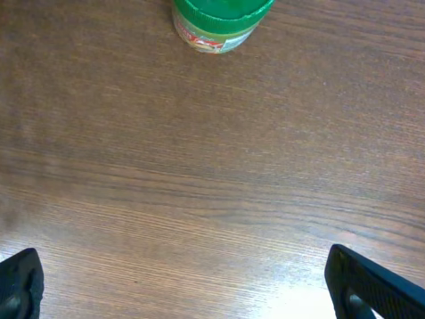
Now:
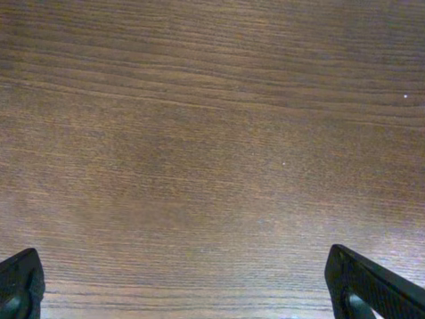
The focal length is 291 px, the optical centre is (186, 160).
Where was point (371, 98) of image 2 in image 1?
[406, 33]
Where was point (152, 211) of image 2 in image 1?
[210, 113]
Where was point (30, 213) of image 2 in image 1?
[105, 105]
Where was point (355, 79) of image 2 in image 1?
[395, 15]
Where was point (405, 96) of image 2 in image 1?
out of view
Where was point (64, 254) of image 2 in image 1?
[131, 143]
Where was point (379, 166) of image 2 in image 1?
[403, 93]
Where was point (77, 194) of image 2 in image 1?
[146, 92]
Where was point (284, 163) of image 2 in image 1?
[325, 83]
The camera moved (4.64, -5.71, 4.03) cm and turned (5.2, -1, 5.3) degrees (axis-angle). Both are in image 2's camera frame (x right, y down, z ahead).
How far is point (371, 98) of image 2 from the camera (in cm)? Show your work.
Match in image 1: (406, 33)
Lens distortion: small
Without the rotation = (406, 33) rotated by (-5.2, 1, -5.3) degrees = (394, 43)
Shift in y = 43 − 98 = -55 px
Pixels from centre = 43 − 160 = -117 px
Depth = (focal length × move down − pixels from centre × move ahead) / shift = (291 × (-5.71) − (-117) × 4.03) / (-55) = (-1661.61 − (-471.51)) / (-55) = -1190.1 / (-55) = 21.6 cm
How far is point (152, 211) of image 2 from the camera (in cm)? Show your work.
Match in image 1: (210, 113)
Lens distortion: small
Without the rotation = (210, 113) rotated by (-5.2, 1, -5.3) degrees = (212, 137)
Shift in y = 137 − 211 = -74 px
Pixels from centre = 137 − 160 = -23 px
Depth = (focal length × move down − pixels from centre × move ahead) / shift = (291 × (-5.71) − (-23) × 4.03) / (-74) = (-1661.61 − (-92.69)) / (-74) = -1568.92 / (-74) = 21.2 cm
